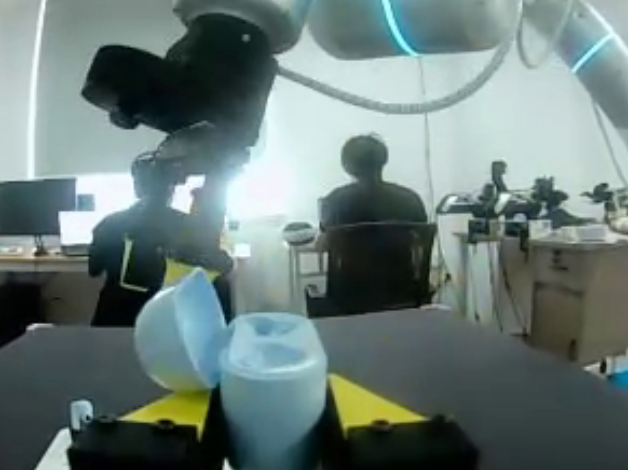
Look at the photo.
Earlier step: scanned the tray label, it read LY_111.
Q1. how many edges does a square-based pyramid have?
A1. A square-based pyramid has 8 edges.

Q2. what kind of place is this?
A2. It's a lab or office workspace with desks, monitors and robot arms.

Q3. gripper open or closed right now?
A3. closed on an object

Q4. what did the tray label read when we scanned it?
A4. The tray label read LY_111.

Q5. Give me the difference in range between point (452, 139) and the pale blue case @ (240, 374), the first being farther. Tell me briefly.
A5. The gap is 2.82 m.

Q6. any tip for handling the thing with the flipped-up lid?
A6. grip gently, don't strain the hinge

